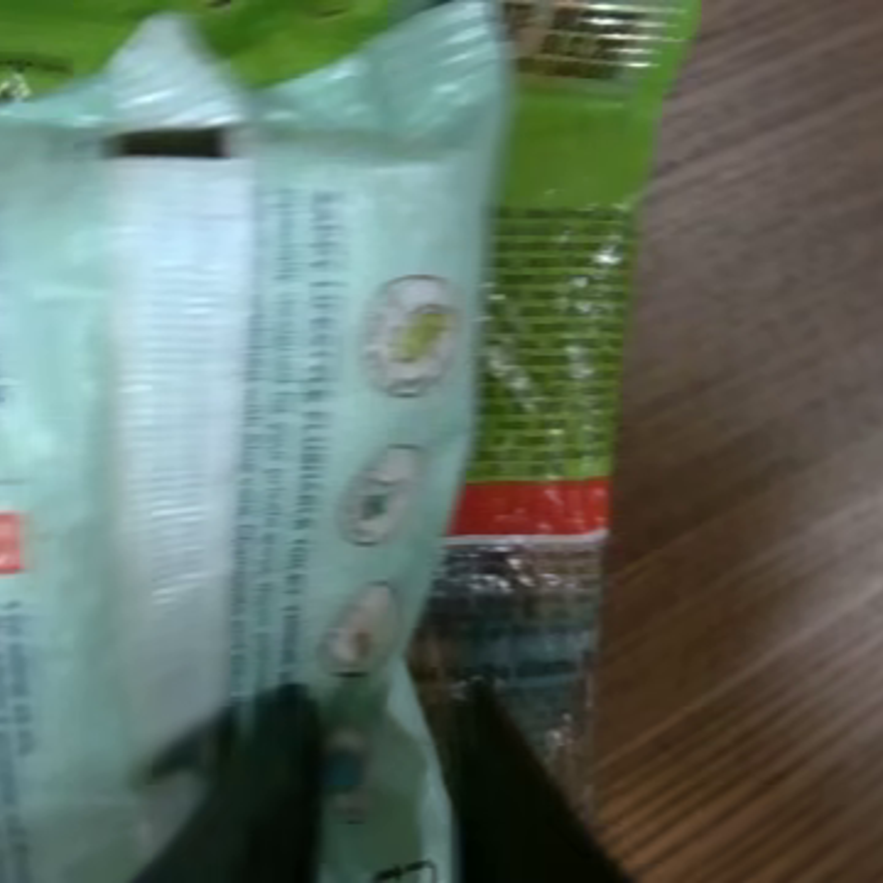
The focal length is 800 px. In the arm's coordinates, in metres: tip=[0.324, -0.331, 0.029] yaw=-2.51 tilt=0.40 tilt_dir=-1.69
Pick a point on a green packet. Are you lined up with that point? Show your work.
Green packet: pixel (96, 302)
Going straight down, the gripper lands at: (369, 708)
Gap right in the picture: about -0.030 m
Gap up in the picture: about 0.049 m
Picture right, in the arm's axes = (cos(yaw), sin(yaw)) = (cos(-2.51), sin(-2.51)) = (-0.807, -0.590)
Picture up, in the arm's axes = (-sin(yaw), cos(yaw)) = (0.590, -0.807)
Move = gap right * picture right + gap up * picture up = -0.030 * (-0.807, -0.590) + 0.049 * (0.590, -0.807) = (0.053, -0.022) m
Goal = tip + move = (0.324, -0.331) + (0.053, -0.022) = (0.377, -0.353) m
Length of the move = sqrt(0.053^2 + (-0.022)^2) = 0.057 m
Lined up (within 0.02 m)? 0.057 >= 0.02, so no
